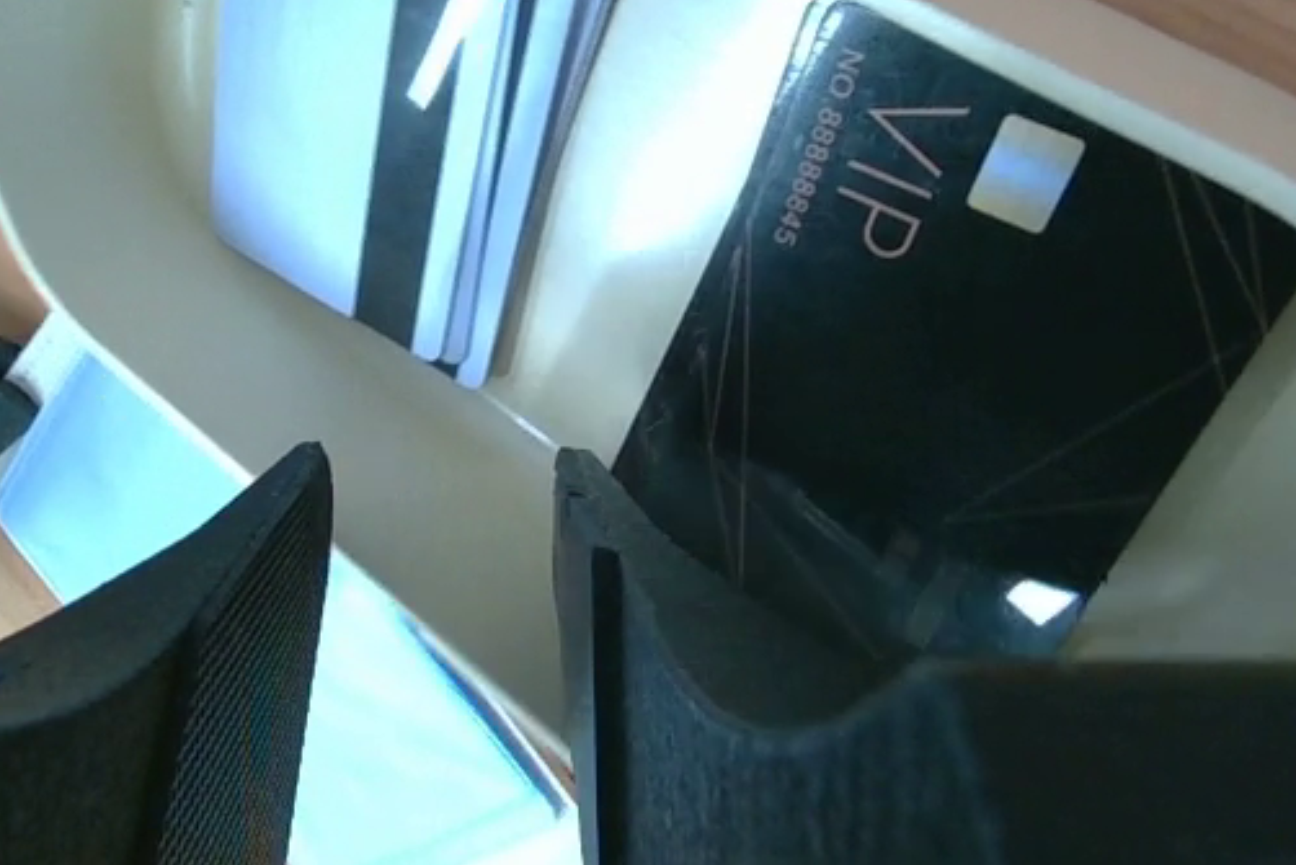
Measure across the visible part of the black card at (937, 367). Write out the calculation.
Physical size ≈ 5.6 cm
Edge pixels: (713, 255), (1165, 482)
Size in pixels = √((1165 − 713)² + (482 − 255)²) = 506 px
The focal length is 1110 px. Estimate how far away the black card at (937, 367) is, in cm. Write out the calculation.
Distance = focal length × physical size ÷ size in pixels = 1110 × 5.6 ÷ 506 = 12.3 cm
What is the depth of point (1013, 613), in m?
0.132
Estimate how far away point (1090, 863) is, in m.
0.030
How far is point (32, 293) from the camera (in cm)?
26.5
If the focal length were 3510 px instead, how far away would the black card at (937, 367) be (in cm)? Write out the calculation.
Distance = focal length × physical size ÷ size in pixels = 3510 × 5.6 ÷ 506 = 38.8 cm
